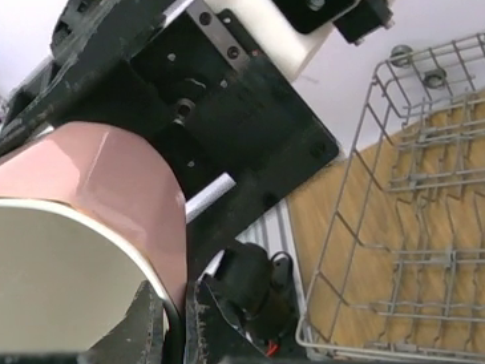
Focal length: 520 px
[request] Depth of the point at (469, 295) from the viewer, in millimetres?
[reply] 575 millimetres or so.
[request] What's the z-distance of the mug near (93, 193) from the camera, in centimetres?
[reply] Maybe 11.6 centimetres.
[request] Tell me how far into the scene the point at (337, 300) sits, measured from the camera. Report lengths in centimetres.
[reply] 66.4 centimetres from the camera.
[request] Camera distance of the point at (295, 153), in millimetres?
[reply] Its depth is about 239 millimetres.
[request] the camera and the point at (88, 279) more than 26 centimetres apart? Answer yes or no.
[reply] No
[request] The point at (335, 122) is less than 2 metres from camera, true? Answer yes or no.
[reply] Yes
